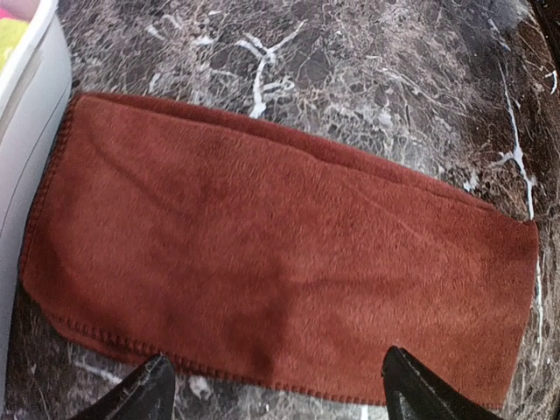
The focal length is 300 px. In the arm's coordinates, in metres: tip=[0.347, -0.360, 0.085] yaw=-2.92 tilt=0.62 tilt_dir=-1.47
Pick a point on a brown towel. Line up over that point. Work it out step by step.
Brown towel: pixel (263, 253)
Going straight down, the gripper lands at: (270, 338)
Error right in the picture ≈ -0.002 m
Error up in the picture ≈ 0.044 m
Picture right, in the arm's axes = (cos(yaw), sin(yaw)) = (cos(-2.92), sin(-2.92)) = (-0.976, -0.220)
Picture up, in the arm's axes = (-sin(yaw), cos(yaw)) = (0.220, -0.976)
Move = error right × picture right + error up × picture up = -0.002 × (-0.976, -0.220) + 0.044 × (0.220, -0.976) = (0.012, -0.043) m
New position = tip + move = (0.347, -0.360) + (0.012, -0.043) = (0.359, -0.403) m
Distance to move = √(0.012² + (-0.043)²) = 0.045 m
Lined up already (within 0.02 m)? 0.045 ≥ 0.02, so no
